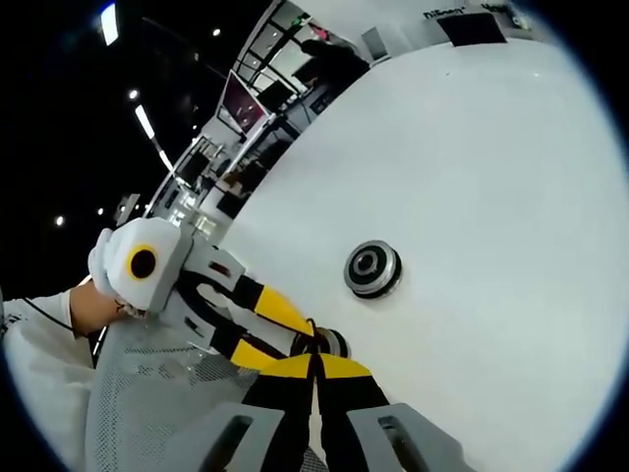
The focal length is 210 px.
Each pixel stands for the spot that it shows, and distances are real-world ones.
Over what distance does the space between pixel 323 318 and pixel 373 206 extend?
0.387 feet

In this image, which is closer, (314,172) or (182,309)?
(182,309)

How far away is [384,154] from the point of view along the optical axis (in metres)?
0.235

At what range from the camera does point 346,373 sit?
0.262 ft

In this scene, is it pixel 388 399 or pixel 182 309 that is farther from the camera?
pixel 182 309

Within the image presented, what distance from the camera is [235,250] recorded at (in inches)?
16.57

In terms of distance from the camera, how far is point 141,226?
0.364 ft

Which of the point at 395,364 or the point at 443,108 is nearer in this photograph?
the point at 395,364

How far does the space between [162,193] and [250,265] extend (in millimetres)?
5949

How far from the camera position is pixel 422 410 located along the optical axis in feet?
0.270

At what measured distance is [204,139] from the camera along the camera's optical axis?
4416 mm

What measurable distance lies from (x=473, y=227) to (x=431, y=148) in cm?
11.7

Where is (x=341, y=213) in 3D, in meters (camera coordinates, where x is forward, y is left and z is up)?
(0.232, -0.029, 0.044)

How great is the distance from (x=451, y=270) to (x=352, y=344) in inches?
3.44

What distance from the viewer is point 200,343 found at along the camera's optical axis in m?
0.135

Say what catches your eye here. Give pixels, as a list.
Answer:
- ring (336, 344)

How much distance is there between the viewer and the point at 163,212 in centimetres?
450.3

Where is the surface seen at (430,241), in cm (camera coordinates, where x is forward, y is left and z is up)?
(13.9, -8.6, 0.8)
